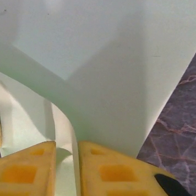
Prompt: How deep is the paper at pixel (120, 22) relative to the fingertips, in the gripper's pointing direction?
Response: 1.8 centimeters

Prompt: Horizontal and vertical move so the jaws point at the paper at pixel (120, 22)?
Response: Right by 2.1 centimeters; up by 5.2 centimeters

